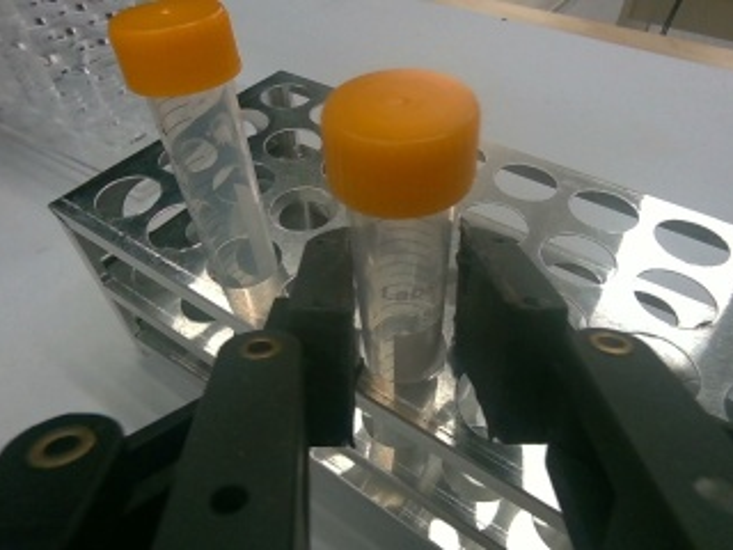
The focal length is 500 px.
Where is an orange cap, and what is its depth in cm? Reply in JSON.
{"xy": [172, 40], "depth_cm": 8.2}
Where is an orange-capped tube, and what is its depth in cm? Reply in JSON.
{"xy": [399, 122], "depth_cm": 6.1}
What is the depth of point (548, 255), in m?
0.128
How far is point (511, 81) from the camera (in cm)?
35.0
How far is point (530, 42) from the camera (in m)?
0.395
